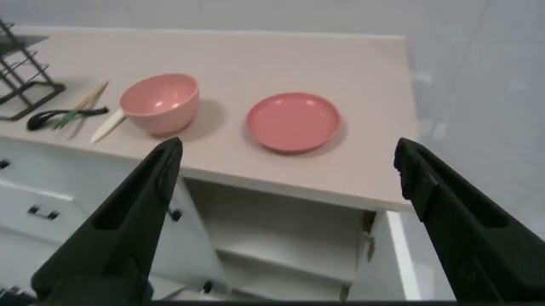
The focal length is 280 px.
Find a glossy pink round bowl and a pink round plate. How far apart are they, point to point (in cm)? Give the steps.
Glossy pink round bowl: at (159, 100), depth ≈ 56.1 cm
Pink round plate: at (294, 119), depth ≈ 52.3 cm
Difference across the image ≈ 27.2 cm
Depth difference = 56.1 - 52.3 = 3.8 cm
Straight-line distance = √(difference across the image² + depth difference²) = √(27.2² + 3.8²) = 27.5 cm
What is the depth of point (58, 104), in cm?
65.8
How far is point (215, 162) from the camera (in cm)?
45.9
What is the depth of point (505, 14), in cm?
65.5
